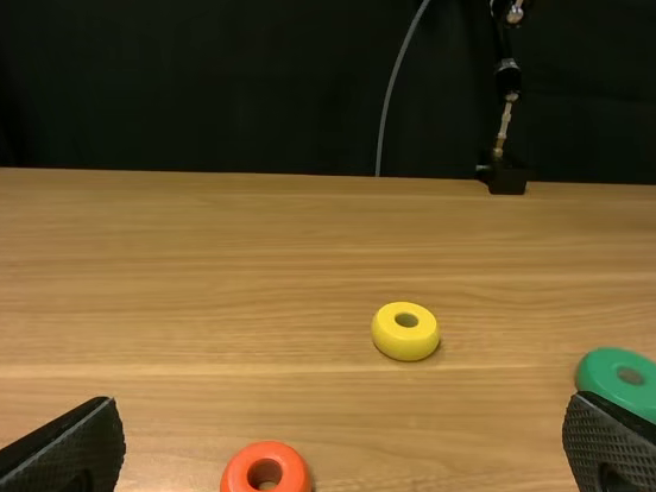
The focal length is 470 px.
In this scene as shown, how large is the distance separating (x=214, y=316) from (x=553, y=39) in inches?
24.37

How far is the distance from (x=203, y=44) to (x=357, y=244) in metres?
0.368

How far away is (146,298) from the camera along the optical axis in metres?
0.364

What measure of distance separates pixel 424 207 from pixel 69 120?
509 millimetres

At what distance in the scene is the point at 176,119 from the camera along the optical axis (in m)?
0.669

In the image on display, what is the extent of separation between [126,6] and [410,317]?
21.38 inches

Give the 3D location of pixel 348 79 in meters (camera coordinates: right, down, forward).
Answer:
(0.029, -0.235, 0.657)

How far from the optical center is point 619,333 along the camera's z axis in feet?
1.165

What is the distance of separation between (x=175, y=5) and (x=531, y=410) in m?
0.608

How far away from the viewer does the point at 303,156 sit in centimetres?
71.1

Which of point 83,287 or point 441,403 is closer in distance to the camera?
point 441,403

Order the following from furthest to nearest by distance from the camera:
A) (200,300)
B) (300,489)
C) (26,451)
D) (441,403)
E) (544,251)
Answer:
1. (544,251)
2. (200,300)
3. (441,403)
4. (300,489)
5. (26,451)

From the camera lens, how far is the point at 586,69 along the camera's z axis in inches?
26.75

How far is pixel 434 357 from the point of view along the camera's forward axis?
322 mm

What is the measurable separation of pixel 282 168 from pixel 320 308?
0.395m

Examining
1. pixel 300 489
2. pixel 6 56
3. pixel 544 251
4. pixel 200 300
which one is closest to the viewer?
pixel 300 489

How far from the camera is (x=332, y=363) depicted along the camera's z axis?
31.3 centimetres

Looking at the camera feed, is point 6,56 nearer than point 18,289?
No

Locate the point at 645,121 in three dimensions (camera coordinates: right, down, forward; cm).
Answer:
(49.9, -19.5, 71.8)

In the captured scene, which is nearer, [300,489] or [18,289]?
[300,489]

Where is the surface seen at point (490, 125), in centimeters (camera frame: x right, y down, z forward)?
(24.4, -18.1, 69.5)

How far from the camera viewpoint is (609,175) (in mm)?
759

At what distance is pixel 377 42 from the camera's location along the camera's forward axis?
24.93 inches
